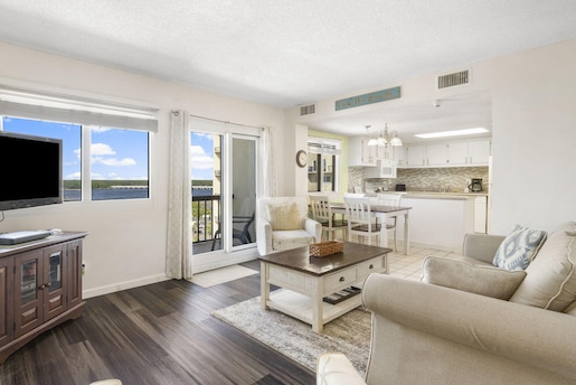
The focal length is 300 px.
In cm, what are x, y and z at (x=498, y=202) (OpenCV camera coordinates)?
(207, 8, 316)

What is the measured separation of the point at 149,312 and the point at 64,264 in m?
0.85

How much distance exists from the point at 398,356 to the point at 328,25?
232 centimetres

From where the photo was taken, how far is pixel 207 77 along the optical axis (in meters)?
3.47

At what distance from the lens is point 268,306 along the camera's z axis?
2796 millimetres

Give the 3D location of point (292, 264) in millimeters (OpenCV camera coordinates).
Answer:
(24, 621, 2619)

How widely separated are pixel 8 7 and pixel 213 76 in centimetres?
188

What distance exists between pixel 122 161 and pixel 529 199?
4.20 metres

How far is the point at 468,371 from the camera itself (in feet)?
4.63

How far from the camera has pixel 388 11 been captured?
7.28 feet

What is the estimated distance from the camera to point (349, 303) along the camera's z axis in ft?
9.22

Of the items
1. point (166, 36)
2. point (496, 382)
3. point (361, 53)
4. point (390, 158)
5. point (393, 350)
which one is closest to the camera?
point (496, 382)

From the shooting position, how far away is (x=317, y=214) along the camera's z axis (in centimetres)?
519

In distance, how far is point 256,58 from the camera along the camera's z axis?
2974 millimetres

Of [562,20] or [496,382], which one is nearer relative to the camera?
[496,382]

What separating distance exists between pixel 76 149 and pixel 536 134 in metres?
4.50

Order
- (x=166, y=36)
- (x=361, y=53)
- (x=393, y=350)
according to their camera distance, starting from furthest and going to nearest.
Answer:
(x=361, y=53) > (x=166, y=36) > (x=393, y=350)

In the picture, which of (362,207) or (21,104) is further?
(362,207)

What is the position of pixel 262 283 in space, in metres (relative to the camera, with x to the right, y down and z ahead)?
(-0.26, 0.85, 2.81)

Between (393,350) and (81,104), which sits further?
(81,104)

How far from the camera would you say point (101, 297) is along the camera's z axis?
117 inches

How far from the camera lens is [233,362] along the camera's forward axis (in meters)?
2.03

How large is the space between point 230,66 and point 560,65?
3073mm
